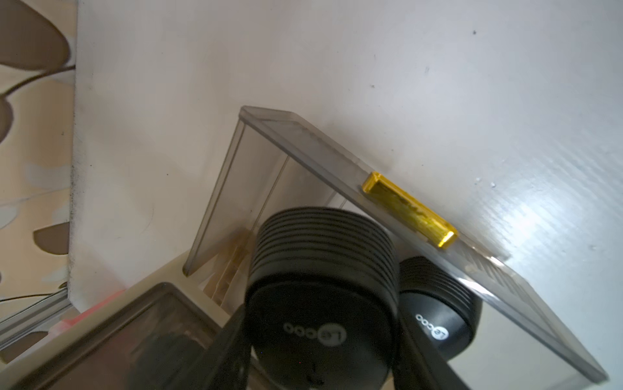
Q1. Is the surface at column 85, row 299 set back farther from the camera than the surface at column 497, row 202?
A1. Yes.

Q2. Is the surface at column 132, row 25 set back farther from the camera than the surface at column 383, row 155?
A2. Yes.

Q3. Is the surface at column 501, row 327 set back farther from the camera than the surface at column 313, row 267?
A3. Yes.

Q4. How far is the surface at column 401, row 125 from me, looking through this camera? Roughly is fine.
A4. 146 millimeters.

Q5. If you stretched a string from the surface at column 313, row 267 straight to the surface at column 85, row 299, how long would it be? Roughly is fine.
A5. 611 millimeters.

Q6. How far does the surface at column 501, row 327 sit from the surface at column 401, row 125? Roughly is fine.
A6. 159 millimeters.

